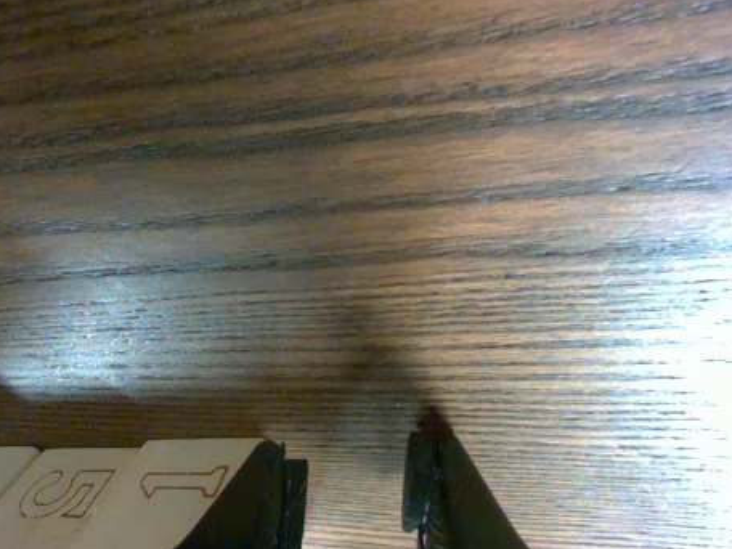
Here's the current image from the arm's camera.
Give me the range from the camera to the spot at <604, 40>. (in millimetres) 65 millimetres.
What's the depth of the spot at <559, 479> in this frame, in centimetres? The camera is 9.7 centimetres from the spot at <559, 479>.
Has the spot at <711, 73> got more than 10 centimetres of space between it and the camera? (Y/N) N
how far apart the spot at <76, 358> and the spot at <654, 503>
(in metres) My estimate is 0.114 metres.
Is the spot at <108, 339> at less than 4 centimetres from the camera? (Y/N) N
